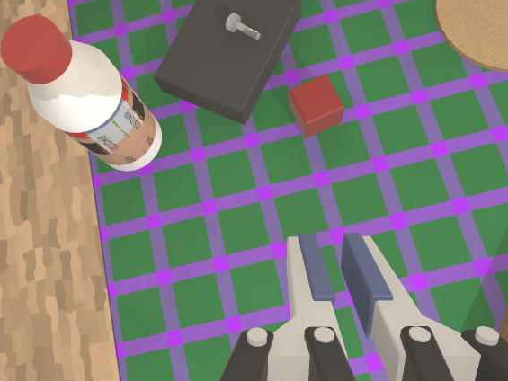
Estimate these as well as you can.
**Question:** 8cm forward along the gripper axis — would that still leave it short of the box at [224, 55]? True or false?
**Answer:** true

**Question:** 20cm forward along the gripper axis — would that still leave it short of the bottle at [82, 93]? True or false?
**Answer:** false

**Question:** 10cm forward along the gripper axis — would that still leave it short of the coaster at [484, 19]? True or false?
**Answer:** true

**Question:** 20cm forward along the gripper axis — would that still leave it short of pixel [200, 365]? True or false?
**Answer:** false

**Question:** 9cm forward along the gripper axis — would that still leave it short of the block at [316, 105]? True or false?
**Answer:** true

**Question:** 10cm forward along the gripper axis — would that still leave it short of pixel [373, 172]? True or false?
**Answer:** true

